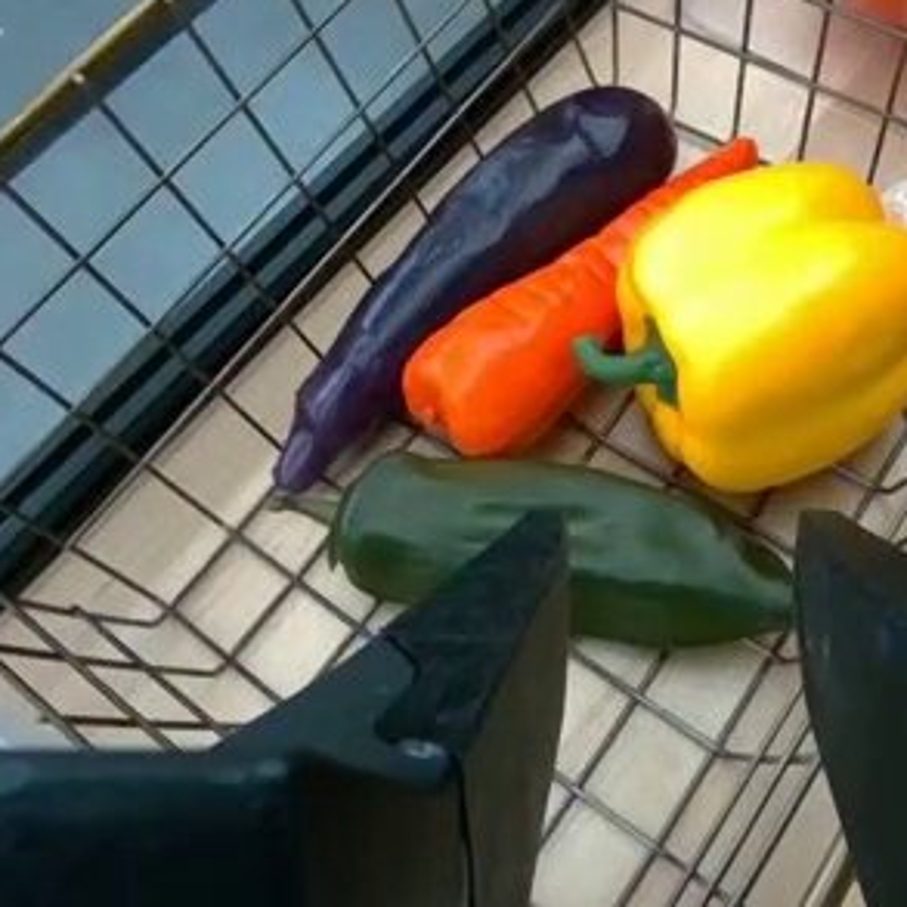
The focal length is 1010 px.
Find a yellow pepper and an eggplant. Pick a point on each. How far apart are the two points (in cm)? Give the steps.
Yellow pepper: at (787, 314), depth ≈ 23.6 cm
Eggplant: at (478, 233), depth ≈ 29.6 cm
Gap in the image plane ≈ 8.4 cm
Depth gap = 29.6 - 23.6 = 6.0 cm
Distance = √(gap in the image plane² + depth gap²) = √(8.4² + 6.0²) = 10.3 cm
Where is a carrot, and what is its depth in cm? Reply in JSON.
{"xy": [527, 345], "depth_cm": 27.7}
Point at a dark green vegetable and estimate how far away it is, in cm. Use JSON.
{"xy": [663, 561], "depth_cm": 25.5}
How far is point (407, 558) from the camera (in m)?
0.260
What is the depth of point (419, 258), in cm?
29.7
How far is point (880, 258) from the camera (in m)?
0.240
